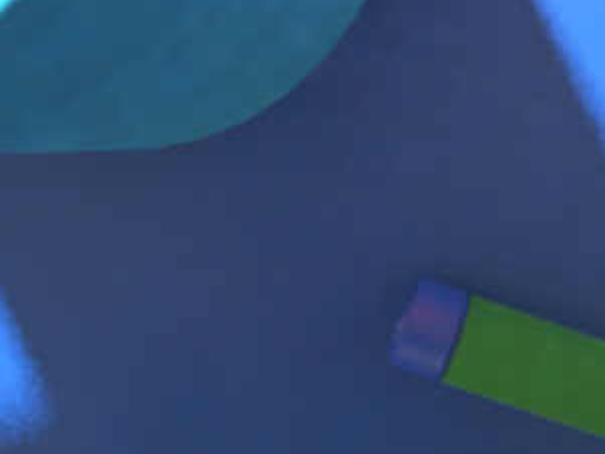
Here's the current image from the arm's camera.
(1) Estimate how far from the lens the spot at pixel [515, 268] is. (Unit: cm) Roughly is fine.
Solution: The camera is separated from the spot at pixel [515, 268] by 13cm.
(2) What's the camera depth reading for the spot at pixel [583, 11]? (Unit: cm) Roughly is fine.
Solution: In this image, the depth of the spot at pixel [583, 11] is roughly 13cm.
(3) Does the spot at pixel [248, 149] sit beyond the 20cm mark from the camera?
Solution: No
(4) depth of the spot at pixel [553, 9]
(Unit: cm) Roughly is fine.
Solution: The spot at pixel [553, 9] has a depth from the camera of 13cm.
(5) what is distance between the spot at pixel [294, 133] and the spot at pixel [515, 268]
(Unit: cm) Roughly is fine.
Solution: distance from the spot at pixel [294, 133] to the spot at pixel [515, 268] is roughly 4cm
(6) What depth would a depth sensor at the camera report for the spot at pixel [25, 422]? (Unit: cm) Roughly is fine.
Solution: The photo places the spot at pixel [25, 422] at a depth of 15cm.
